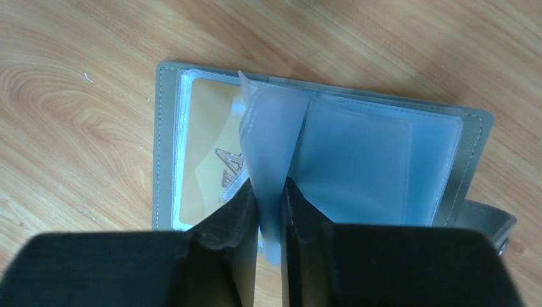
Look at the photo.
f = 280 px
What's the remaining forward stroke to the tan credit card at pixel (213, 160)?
1.3 cm
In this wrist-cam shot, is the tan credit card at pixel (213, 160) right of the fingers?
nope
